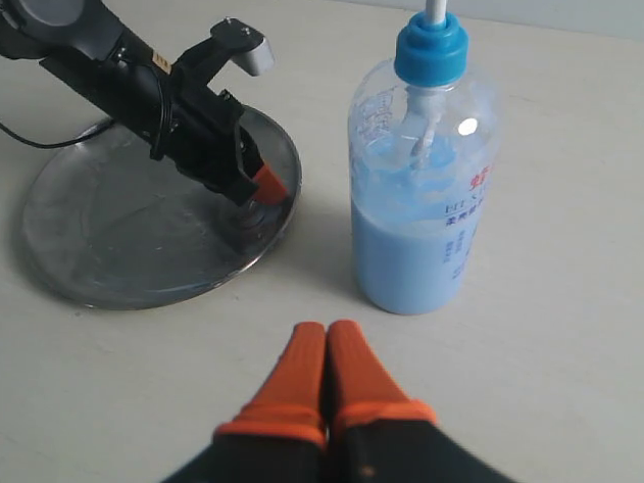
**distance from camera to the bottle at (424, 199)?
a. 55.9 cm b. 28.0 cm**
b.

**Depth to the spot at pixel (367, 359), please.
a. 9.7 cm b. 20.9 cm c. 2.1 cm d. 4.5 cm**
a.

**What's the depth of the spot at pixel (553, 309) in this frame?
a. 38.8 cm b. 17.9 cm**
a.

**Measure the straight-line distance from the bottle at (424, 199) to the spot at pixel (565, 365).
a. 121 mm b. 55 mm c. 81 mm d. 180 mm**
d.

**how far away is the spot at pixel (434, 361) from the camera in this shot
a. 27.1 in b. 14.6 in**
b.

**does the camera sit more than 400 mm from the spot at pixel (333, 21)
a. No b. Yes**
b.

